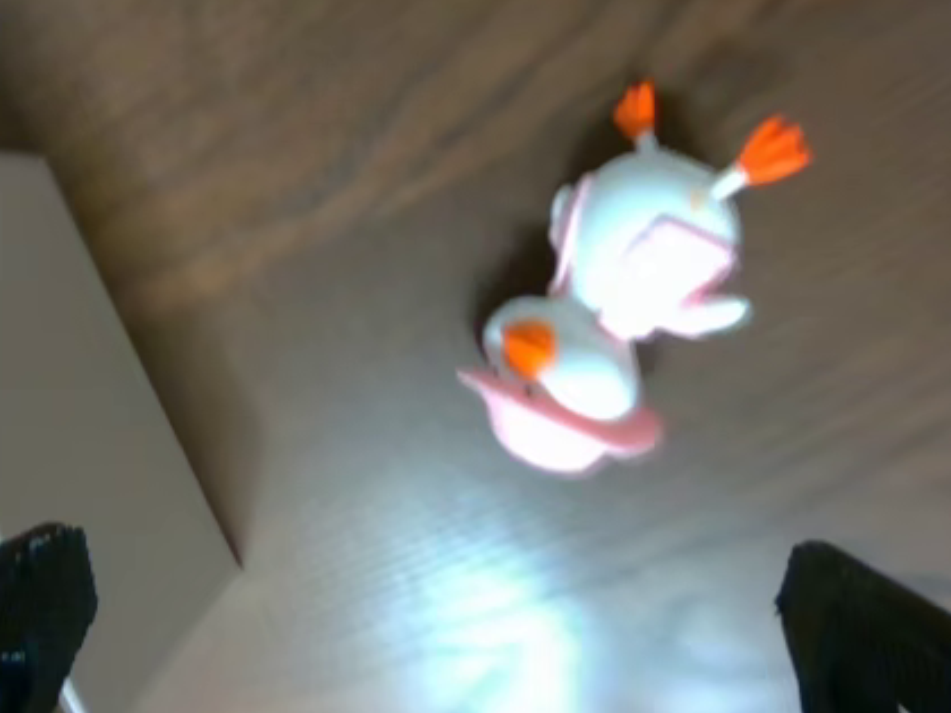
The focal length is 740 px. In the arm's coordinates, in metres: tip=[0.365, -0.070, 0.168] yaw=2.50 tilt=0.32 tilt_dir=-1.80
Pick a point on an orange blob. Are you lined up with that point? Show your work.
Orange blob: pixel (530, 340)
Going straight down, the gripper lands at: (489, 379)
Error right in the picture ~ 0.012 m
Error up in the picture ~ 0.012 m
Picture right, in the arm's axes = (cos(yaw), sin(yaw)) = (cos(2.50), sin(2.50)) = (-0.801, 0.598)
Picture up, in the arm's axes = (-sin(yaw), cos(yaw)) = (-0.598, -0.801)
Move = error right * picture right + error up * picture up = 0.012 * (-0.801, 0.598) + 0.012 * (-0.598, -0.801) = (-0.017, -0.002) m
Target = tip + move = (0.365, -0.070) + (-0.017, -0.002) = (0.348, -0.072) m
Length of the move = sqrt((-0.017)**2 + (-0.002)**2) = 0.017 m
Lined up (within 0.02 m)? 0.017 < 0.02, so yes
